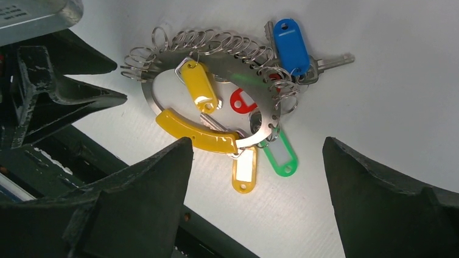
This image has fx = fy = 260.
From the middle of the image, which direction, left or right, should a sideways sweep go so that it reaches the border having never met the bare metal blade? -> left
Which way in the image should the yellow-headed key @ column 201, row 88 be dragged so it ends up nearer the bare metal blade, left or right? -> right
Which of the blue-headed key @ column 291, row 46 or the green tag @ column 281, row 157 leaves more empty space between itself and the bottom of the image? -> the blue-headed key
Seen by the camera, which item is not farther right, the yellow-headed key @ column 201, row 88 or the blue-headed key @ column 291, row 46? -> the yellow-headed key
